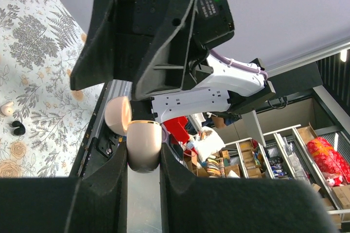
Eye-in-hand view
State the distance between the gripper fingertips and the pale pink charging case at (x=144, y=146). [centimetres] Format: JSON
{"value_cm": 2.7}
